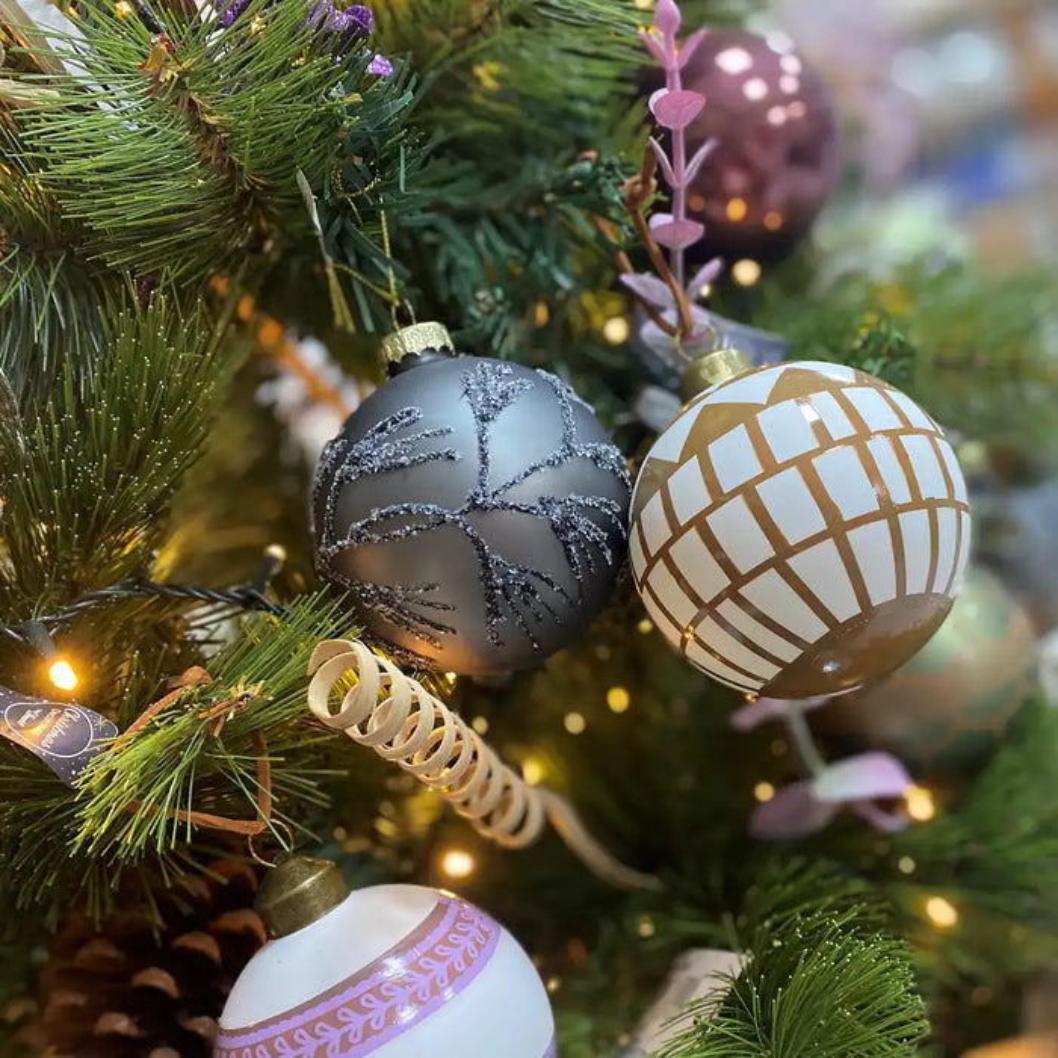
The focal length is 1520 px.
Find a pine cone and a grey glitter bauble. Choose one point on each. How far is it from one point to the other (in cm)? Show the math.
Pine cone: at (148, 972), depth ~ 43.7 cm
Grey glitter bauble: at (473, 514), depth ~ 37.8 cm
Difference across the image ~ 16.2 cm
Depth difference = 43.7 - 37.8 = 5.9 cm
Total distance = sqrt(difference across the image**2 + depth difference**2) = sqrt(16.2**2 + 5.9**2) = 17.2 cm
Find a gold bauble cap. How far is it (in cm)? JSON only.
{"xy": [298, 894], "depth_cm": 38.5}
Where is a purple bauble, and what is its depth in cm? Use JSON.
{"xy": [759, 145], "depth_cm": 47.5}
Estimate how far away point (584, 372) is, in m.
0.511
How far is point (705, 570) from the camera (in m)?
0.376
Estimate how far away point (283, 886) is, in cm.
38.6
